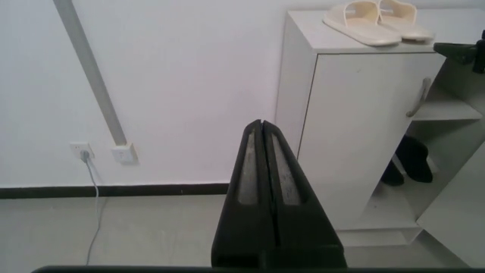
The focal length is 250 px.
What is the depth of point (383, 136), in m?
0.470
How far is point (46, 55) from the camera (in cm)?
56.5
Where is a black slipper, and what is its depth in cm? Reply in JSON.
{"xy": [411, 152], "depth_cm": 63.2}
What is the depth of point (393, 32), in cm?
36.5
